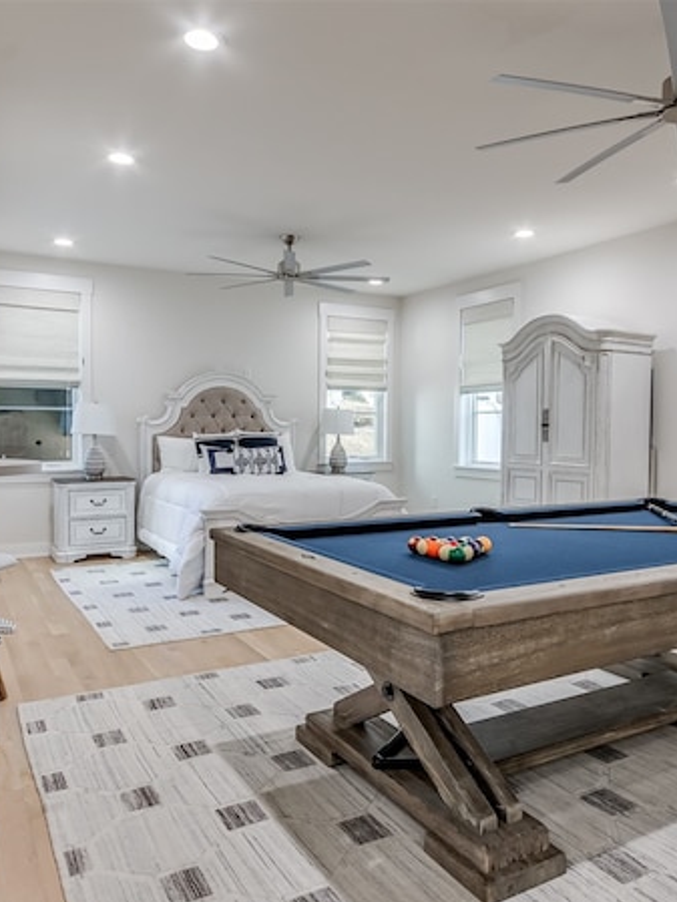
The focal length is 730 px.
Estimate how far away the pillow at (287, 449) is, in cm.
696.1
